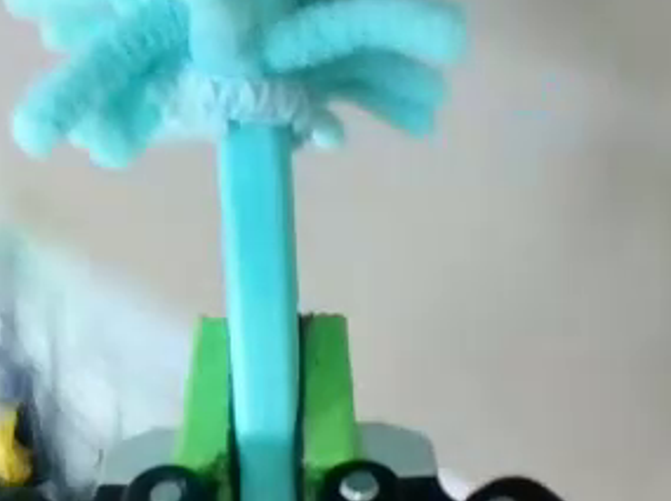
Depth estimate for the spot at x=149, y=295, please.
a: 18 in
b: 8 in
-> a
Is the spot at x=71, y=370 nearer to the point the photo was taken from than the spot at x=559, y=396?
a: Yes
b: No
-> b
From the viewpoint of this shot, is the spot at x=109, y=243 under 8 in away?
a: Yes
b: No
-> b
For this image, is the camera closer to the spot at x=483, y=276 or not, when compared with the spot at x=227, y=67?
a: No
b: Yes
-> a
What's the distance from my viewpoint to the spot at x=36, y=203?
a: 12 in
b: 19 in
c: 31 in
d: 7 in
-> b
